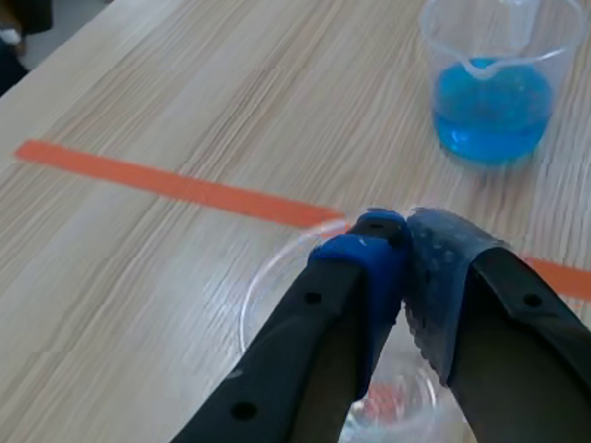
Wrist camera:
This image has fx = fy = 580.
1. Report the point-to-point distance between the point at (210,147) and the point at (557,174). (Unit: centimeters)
23.9
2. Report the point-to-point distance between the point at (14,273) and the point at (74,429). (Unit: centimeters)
12.2
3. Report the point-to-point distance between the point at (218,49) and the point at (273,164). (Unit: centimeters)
16.4
